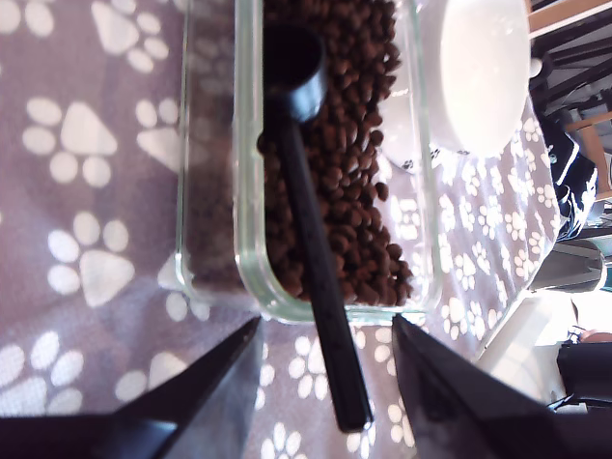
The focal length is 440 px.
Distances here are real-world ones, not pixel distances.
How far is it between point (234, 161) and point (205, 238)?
0.187 ft

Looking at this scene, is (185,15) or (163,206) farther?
(185,15)

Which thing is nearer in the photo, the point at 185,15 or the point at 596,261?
the point at 185,15

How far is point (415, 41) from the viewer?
0.792 feet

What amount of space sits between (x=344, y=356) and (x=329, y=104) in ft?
0.438

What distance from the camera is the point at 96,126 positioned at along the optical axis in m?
0.167

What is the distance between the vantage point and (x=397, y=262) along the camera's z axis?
208 millimetres

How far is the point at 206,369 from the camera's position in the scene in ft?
0.319

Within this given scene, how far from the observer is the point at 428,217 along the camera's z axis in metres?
0.216

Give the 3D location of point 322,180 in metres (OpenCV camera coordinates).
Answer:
(0.007, -0.022, 0.193)

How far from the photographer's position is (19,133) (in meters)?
0.147

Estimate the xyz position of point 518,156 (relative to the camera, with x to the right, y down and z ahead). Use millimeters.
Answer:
(268, -92, 550)

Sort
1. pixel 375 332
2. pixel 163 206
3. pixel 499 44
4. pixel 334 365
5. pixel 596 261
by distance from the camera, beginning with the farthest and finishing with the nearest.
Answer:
pixel 596 261, pixel 499 44, pixel 375 332, pixel 163 206, pixel 334 365

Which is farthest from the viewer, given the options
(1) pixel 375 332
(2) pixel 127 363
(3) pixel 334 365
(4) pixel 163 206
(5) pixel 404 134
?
(5) pixel 404 134

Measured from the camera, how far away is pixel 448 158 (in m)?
0.394

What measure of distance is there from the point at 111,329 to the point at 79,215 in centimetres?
4.1

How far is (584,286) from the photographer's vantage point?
2.831 metres

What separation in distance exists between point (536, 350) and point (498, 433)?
1.393 feet

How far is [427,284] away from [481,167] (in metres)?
0.289

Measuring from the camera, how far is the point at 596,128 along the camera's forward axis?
2085 mm

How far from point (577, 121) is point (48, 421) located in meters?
2.437

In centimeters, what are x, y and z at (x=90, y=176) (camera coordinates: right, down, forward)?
(-7.9, -1.9, 16.2)

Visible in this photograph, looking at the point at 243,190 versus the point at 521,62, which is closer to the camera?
the point at 243,190
